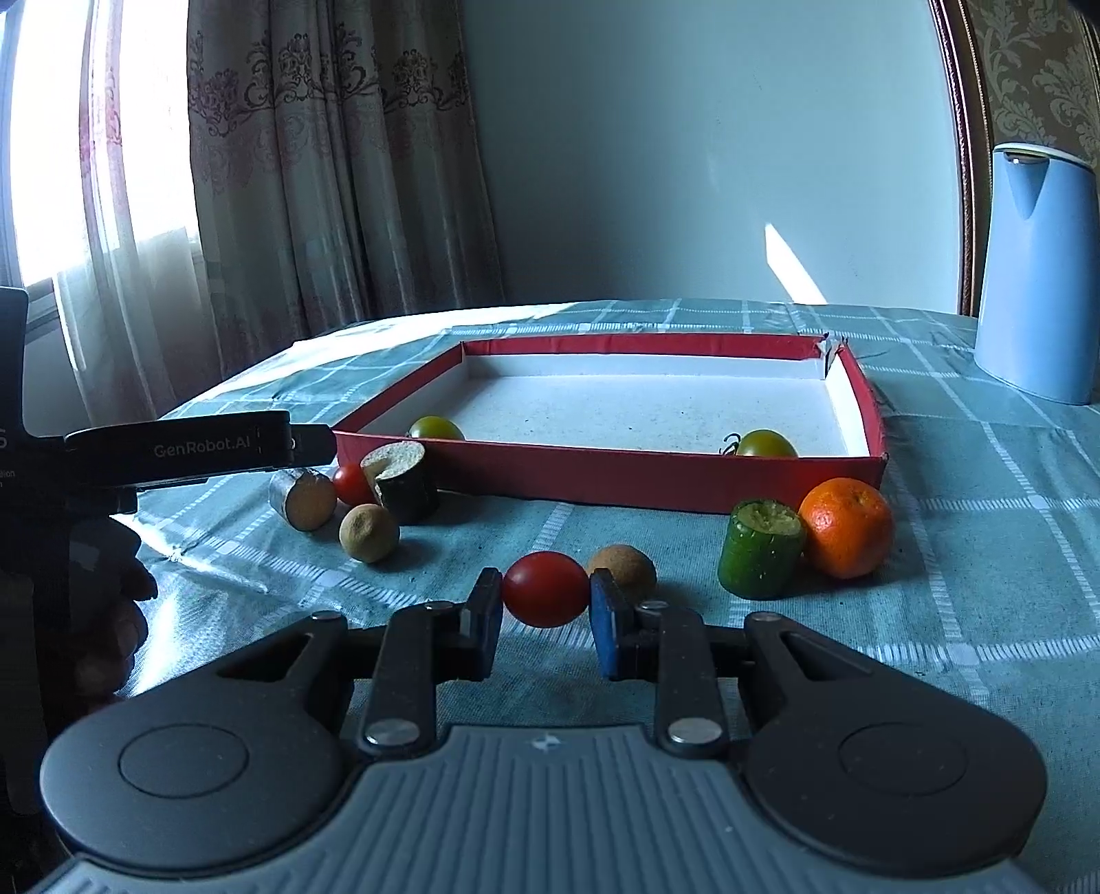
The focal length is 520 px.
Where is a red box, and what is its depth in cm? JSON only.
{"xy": [750, 379], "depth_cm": 36.0}
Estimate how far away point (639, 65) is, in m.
0.92
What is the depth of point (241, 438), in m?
0.15
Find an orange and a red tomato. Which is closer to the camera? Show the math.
Orange: at (845, 516), depth ≈ 17.0 cm
Red tomato: at (544, 591), depth ≈ 12.3 cm
Comparison: 12.3 < 17.0
Closer: red tomato
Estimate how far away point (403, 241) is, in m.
1.09
